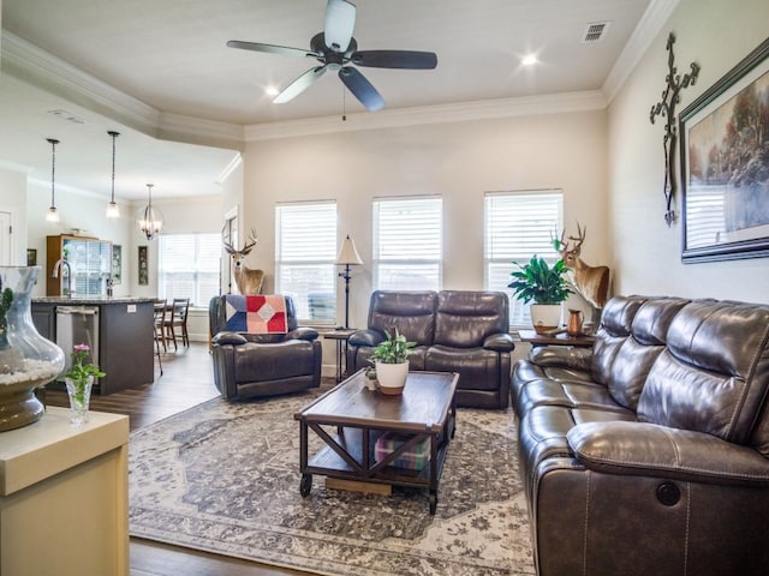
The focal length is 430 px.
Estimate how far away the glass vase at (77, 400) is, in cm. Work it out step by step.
Edge pixels: (79, 378), (82, 424)
Real size: about 11.3 cm
Size in the image = sqrt((82 - 79)^2 + (424 - 378)^2) = 46 px
Distance = focal length * real size / size in the image = 430 * 11.3 / 46 = 105.6 cm
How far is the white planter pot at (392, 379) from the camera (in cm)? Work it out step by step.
Edge pixels: (392, 363), (392, 395)
Real size: about 19.4 cm
Size in the image = 395 - 363 = 32 px
Distance = focal length * real size / size in the image = 430 * 19.4 / 32 = 260.7 cm
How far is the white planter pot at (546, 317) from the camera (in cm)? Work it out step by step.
Edge pixels: (530, 317), (561, 317)
Real size: about 28.9 cm
Size in the image = 561 - 530 = 31 px
Distance = focal length * real size / size in the image = 430 * 28.9 / 31 = 400.9 cm
